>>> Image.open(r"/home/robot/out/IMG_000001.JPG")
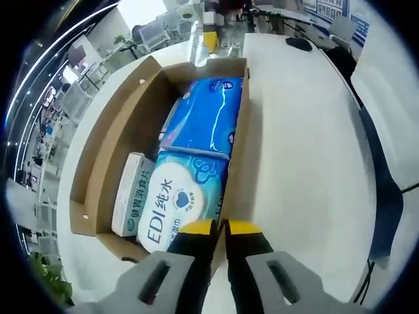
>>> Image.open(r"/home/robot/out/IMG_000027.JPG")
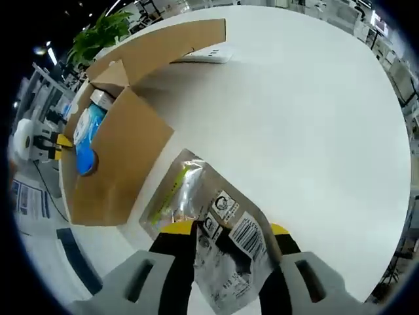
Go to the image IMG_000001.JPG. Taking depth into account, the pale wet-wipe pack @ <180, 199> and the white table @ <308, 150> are 19.3cm apart.
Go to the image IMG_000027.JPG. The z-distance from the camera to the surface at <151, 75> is 23.3cm.
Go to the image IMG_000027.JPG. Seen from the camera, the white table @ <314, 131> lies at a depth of 12.9cm.
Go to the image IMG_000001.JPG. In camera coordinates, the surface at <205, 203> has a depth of 12.9cm.
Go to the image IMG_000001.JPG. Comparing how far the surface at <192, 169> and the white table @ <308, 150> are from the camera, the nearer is the surface at <192, 169>.
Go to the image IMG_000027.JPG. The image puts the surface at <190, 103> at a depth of 17.8cm.
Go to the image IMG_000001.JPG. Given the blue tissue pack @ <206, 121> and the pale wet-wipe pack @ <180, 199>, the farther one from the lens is the blue tissue pack.
